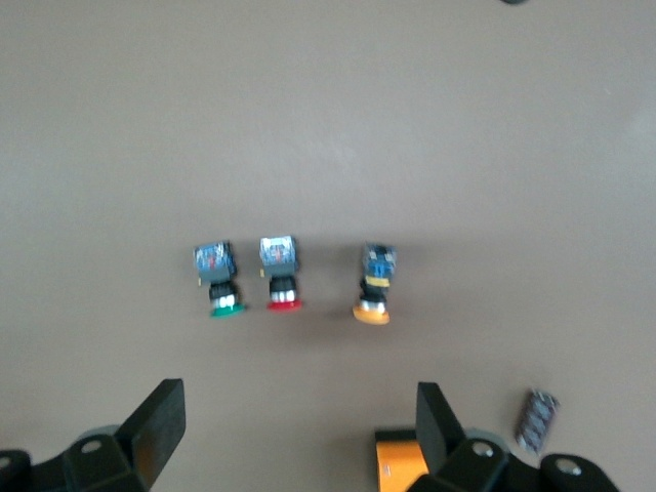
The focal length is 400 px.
the point at x=354, y=346 distance to camera ... 45.3 cm
measured distance the point at x=493, y=91 to the point at x=331, y=281 ... 26.5 cm
range to the point at x=573, y=105 ... 41.5 cm
the point at x=267, y=432 z-depth ... 46.8 cm
depth of the point at x=493, y=91 ... 41.4 cm
the point at x=153, y=50 depth (from camera) ... 41.5 cm
